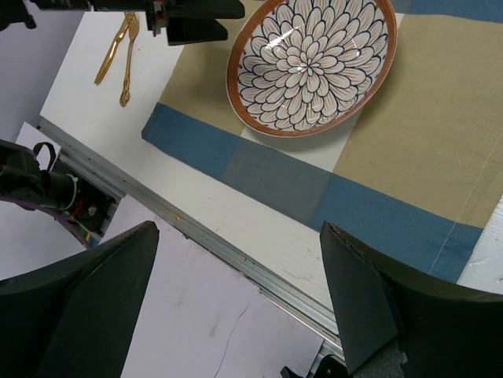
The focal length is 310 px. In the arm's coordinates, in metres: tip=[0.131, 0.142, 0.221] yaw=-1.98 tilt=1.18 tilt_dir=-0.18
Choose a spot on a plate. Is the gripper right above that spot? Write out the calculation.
Plate: at (310, 59)
Spot straight below the gripper: (340, 249)
Error right in the picture ≈ -0.021 m
Error up in the picture ≈ 0.232 m
Picture right, in the arm's axes = (cos(yaw), sin(yaw)) = (cos(-1.98), sin(-1.98)) = (-0.398, -0.917)
Picture up, in the arm's axes = (-sin(yaw), cos(yaw)) = (0.917, -0.398)
Move = error right × picture right + error up × picture up = -0.021 × (-0.398, -0.917) + 0.232 × (0.917, -0.398) = (0.221, -0.073) m
Goal = tip + move = (0.131, 0.142) + (0.221, -0.073) = (0.352, 0.069) m
Length of the move = √(0.221² + (-0.073)²) = 0.233 m
Lined up (within 0.02 m)? 0.233 ≥ 0.02, so no
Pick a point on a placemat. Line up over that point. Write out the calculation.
Placemat: at (407, 175)
Spot straight below the gripper: (340, 249)
Error right in the picture ≈ 0.072 m
Error up in the picture ≈ 0.073 m
Picture right, in the arm's axes = (cos(yaw), sin(yaw)) = (cos(-1.98), sin(-1.98)) = (-0.398, -0.917)
Picture up, in the arm's axes = (-sin(yaw), cos(yaw)) = (0.917, -0.398)
Move = error right × picture right + error up × picture up = 0.072 × (-0.398, -0.917) + 0.073 × (0.917, -0.398) = (0.038, -0.095) m
Goal = tip + move = (0.131, 0.142) + (0.038, -0.095) = (0.169, 0.047) m
Length of the move = √(0.038² + (-0.095)²) = 0.102 m
Lined up before moving (within 0.02 m)? 0.102 ≥ 0.02, so no
